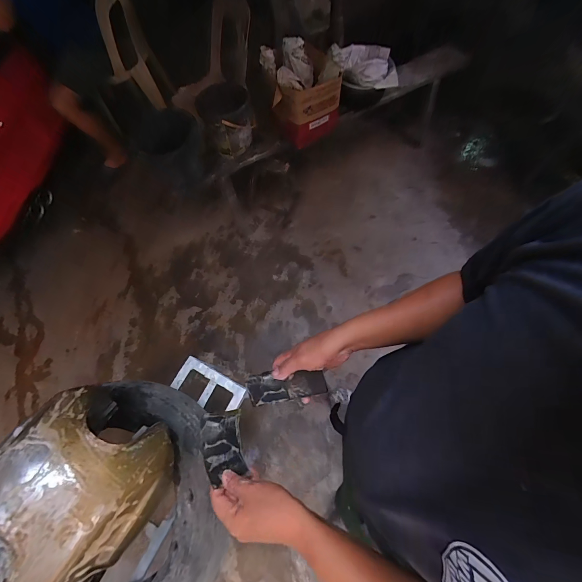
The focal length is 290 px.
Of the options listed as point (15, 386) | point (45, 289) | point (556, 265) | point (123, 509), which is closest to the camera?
point (556, 265)

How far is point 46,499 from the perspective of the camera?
1.356ft

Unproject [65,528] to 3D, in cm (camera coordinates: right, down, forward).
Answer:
(-32.0, 33.5, 41.5)

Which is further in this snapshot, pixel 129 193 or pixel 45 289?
pixel 129 193

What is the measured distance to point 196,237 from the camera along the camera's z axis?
1807 millimetres

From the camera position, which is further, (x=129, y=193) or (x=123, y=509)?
(x=129, y=193)

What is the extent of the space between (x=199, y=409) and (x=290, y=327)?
810 mm

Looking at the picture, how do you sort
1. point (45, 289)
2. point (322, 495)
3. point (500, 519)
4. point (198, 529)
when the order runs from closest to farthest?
point (500, 519), point (198, 529), point (322, 495), point (45, 289)

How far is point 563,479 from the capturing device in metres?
0.180

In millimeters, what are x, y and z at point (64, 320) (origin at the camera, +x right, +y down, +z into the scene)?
(-1229, 158, 1590)

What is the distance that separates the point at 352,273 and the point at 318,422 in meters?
0.786

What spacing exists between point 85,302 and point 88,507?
1507mm

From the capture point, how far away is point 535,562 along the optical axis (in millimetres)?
178

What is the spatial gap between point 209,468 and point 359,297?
1263mm

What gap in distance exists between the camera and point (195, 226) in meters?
1.749

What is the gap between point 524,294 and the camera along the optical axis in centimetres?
24.4

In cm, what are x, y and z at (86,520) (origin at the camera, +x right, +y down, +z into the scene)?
(-29.6, 33.2, 42.5)

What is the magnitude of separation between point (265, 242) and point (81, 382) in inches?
45.69

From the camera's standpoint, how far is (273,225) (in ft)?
6.103

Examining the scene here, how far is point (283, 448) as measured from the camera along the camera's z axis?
1353mm

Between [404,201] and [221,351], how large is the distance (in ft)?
4.366

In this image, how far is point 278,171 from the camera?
5.238 feet
